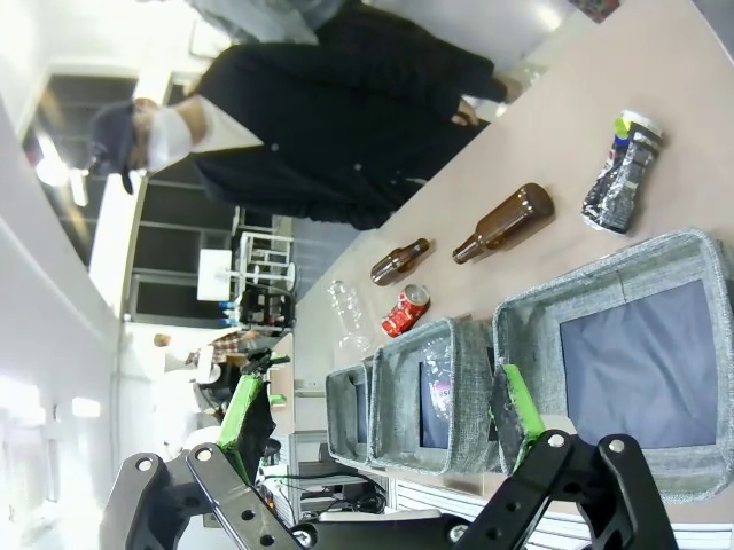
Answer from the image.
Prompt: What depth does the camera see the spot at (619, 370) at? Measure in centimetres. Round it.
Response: 39 cm

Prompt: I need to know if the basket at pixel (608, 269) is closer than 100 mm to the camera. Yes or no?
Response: no

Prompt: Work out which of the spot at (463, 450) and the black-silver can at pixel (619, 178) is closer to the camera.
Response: the black-silver can at pixel (619, 178)

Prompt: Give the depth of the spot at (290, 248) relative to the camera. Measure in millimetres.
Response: 5589 mm

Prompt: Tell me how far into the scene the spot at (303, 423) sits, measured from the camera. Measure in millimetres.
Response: 2982 mm

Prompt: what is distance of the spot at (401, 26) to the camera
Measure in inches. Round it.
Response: 51 in

